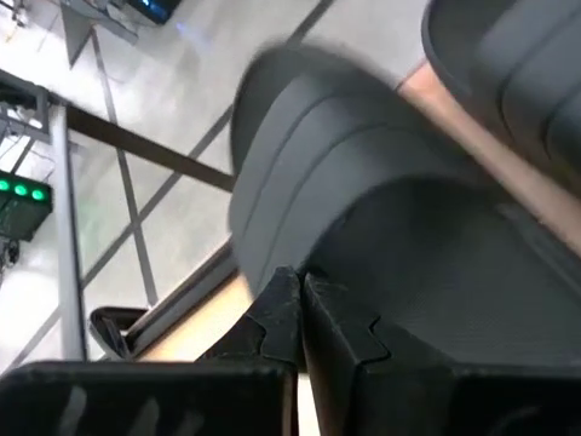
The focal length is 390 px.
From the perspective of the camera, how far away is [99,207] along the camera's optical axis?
7.400 feet

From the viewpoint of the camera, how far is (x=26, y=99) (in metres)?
2.88

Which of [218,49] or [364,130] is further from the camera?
[218,49]

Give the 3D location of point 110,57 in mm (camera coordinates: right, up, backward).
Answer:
(-1299, 1159, -2722)

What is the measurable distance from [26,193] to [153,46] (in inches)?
52.65

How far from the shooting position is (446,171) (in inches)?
4.27

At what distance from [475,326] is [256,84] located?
0.435 ft

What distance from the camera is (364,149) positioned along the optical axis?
11.0cm

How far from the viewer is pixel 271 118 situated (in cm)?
13.9

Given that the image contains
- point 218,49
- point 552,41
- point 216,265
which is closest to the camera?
point 552,41

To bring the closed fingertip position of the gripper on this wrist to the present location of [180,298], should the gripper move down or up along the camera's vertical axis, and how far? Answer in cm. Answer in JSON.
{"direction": "down", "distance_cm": 4.8}

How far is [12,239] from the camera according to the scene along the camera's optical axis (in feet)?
9.10

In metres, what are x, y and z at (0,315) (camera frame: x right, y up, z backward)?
(-2.203, -0.741, -2.760)

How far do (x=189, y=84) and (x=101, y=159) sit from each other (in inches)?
34.34

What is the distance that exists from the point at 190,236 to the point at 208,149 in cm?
40.1

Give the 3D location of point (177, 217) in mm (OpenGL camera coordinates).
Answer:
(-522, 3, -1762)

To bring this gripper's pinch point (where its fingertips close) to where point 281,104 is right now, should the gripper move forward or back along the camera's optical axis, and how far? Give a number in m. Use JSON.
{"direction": "forward", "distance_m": 0.028}

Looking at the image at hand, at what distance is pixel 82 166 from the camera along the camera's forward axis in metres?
2.56

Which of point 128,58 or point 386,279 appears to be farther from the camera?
point 128,58

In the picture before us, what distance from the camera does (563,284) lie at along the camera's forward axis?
0.10 metres

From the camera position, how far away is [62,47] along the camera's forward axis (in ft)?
11.42

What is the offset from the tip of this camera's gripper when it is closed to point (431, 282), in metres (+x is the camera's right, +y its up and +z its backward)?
(0.038, 0.002, -0.002)

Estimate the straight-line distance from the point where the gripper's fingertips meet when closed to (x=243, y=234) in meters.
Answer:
0.03

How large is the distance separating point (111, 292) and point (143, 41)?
1.61 metres

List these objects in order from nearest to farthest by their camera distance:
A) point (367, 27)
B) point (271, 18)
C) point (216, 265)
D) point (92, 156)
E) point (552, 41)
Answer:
point (552, 41) → point (216, 265) → point (367, 27) → point (271, 18) → point (92, 156)

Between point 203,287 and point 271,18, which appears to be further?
point 271,18

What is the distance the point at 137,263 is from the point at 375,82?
6.247ft
